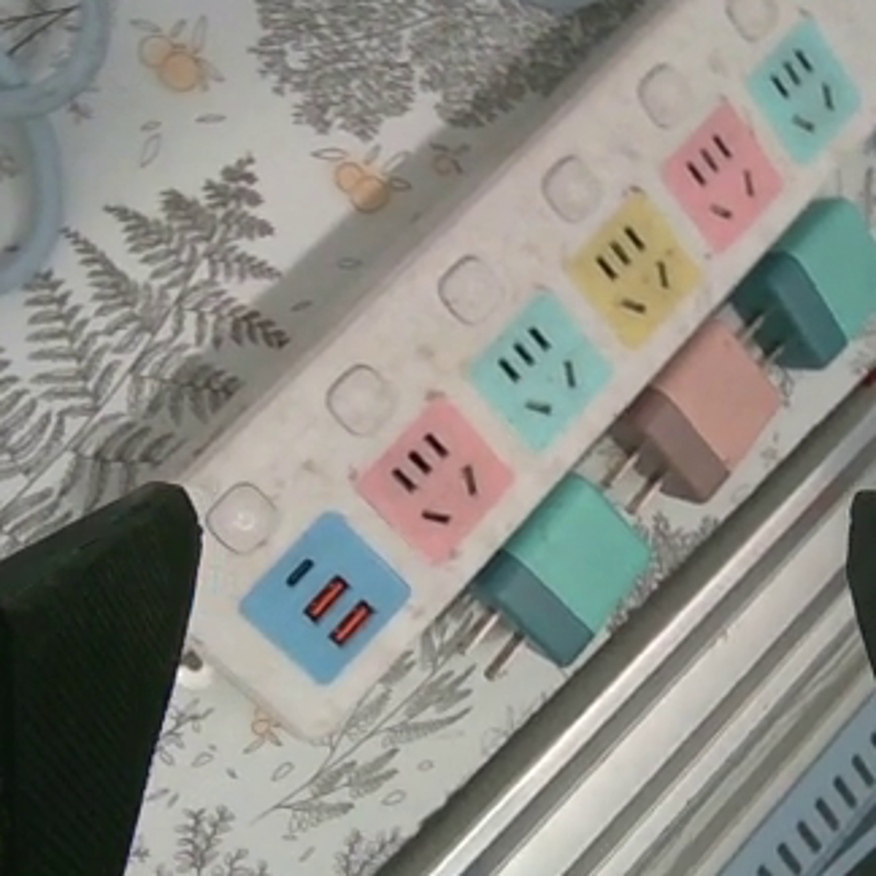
(1) The socket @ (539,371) or the white power strip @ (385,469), which one is longer in real life?
Solution: The white power strip
(2) Find the white power strip in the image. Is the socket to the right or left of it?
Solution: Right
